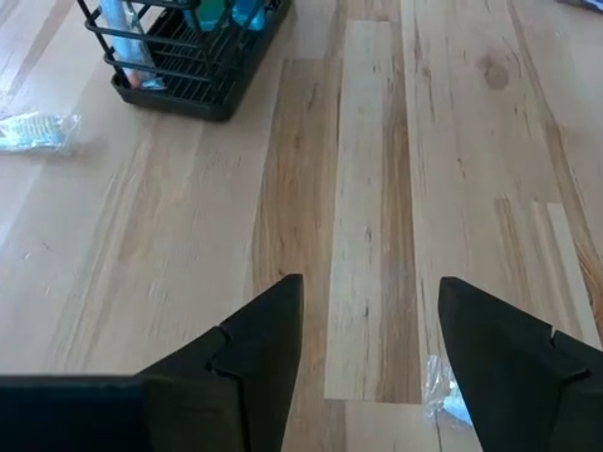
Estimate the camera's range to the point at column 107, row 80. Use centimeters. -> 29.6cm
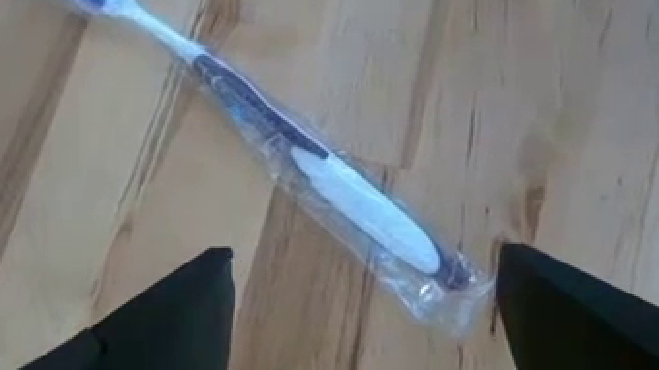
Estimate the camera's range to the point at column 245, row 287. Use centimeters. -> 20.8cm
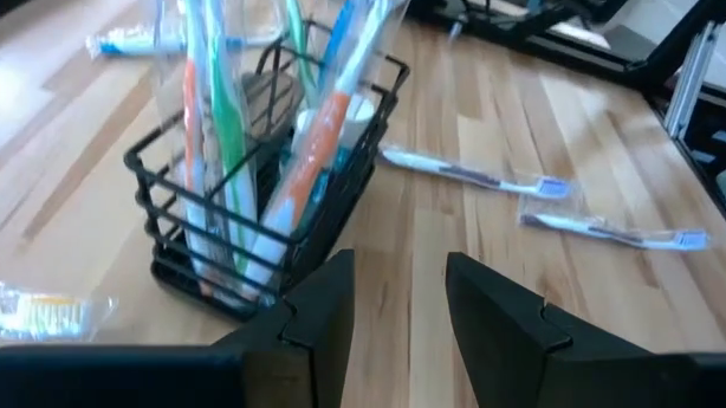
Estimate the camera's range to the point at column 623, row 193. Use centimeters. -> 38.8cm
